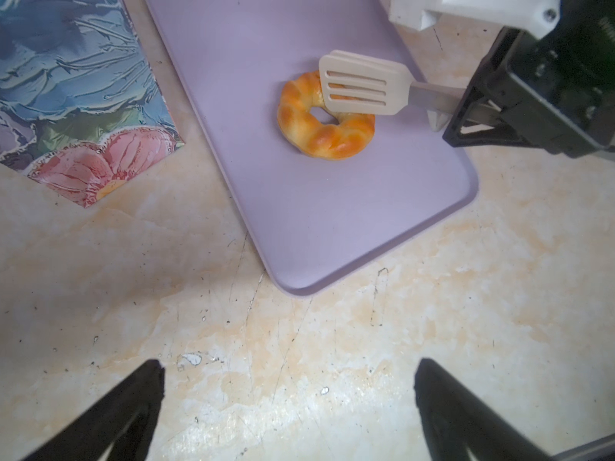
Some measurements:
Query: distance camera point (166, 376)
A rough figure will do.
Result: 22 cm.
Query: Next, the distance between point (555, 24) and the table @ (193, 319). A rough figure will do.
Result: 30 cm.
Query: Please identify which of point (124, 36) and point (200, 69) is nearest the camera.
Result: Point (124, 36).
